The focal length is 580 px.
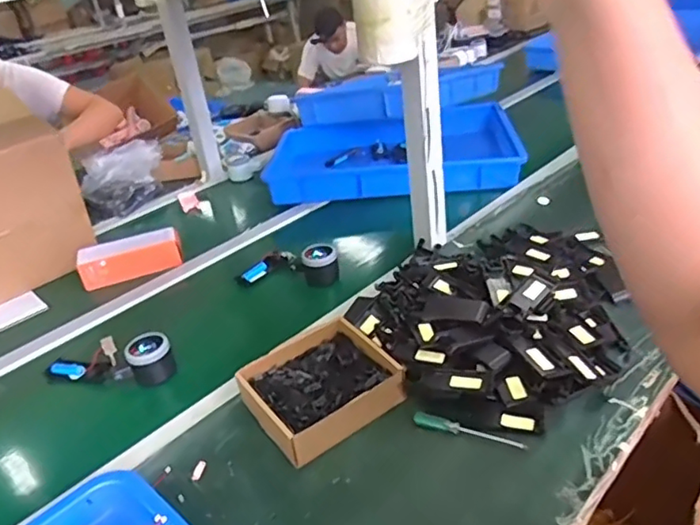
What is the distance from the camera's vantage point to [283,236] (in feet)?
4.39

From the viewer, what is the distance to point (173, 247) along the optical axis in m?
1.09

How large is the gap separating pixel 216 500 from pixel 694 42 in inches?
73.09

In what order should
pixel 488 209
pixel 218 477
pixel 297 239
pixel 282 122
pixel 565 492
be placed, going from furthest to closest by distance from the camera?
pixel 282 122
pixel 297 239
pixel 488 209
pixel 218 477
pixel 565 492

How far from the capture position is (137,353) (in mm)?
796

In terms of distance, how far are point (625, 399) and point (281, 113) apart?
1.28 meters

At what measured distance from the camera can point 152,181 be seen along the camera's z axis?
139.8cm

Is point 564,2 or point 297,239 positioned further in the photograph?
point 297,239

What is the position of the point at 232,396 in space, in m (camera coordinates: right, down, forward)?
(-0.152, 0.173, 0.753)

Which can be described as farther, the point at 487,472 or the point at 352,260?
the point at 352,260

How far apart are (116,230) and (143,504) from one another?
0.88m

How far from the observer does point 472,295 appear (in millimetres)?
799

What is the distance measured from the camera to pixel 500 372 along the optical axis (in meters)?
0.71

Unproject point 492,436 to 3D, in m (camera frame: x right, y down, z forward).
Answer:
(0.159, 0.194, 0.648)

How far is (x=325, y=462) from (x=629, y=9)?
0.52 meters

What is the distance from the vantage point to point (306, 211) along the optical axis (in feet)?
4.07

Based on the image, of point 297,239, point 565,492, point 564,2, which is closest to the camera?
point 564,2

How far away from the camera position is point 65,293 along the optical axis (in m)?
1.08

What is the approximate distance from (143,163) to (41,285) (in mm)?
431

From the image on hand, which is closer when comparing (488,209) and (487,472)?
(487,472)

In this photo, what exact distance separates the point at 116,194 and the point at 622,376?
113.0cm

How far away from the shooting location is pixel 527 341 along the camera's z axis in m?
0.73

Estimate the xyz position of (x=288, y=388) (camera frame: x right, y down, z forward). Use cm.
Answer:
(-7.5, 15.4, 71.2)
